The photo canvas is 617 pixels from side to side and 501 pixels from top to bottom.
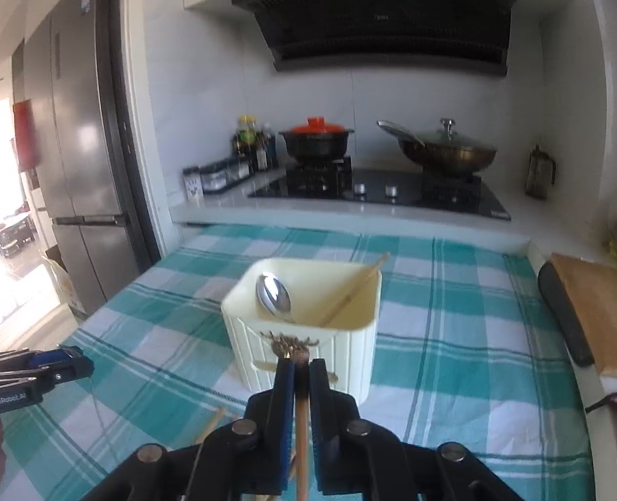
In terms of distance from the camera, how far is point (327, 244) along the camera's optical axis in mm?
704

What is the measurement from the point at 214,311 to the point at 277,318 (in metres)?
0.17

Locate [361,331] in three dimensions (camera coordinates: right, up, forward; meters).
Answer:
(0.048, -0.072, 0.266)

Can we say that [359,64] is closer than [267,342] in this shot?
No

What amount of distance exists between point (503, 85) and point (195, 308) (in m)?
1.25

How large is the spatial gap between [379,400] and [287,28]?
116.8 cm

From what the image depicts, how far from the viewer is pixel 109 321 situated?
19.21 inches

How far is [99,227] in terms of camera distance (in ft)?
3.39

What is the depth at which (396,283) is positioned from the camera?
54.4 centimetres

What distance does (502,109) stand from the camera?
35.88 inches

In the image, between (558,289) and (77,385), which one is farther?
(558,289)

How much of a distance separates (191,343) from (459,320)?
42.4 cm

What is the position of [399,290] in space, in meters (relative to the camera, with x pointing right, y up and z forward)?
(0.163, -0.069, 0.526)

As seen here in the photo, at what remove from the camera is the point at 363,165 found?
1.22 meters

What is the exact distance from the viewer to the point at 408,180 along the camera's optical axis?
3.281 ft

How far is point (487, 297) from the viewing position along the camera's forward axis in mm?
483

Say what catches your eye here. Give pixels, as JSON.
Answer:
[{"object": "chopstick", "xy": [302, 464]}]

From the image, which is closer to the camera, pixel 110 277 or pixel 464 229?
pixel 464 229
